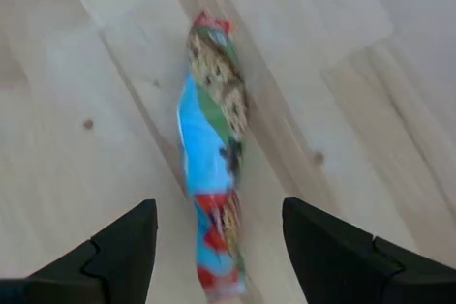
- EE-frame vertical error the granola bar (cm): up 0.8
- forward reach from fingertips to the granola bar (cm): 3.1
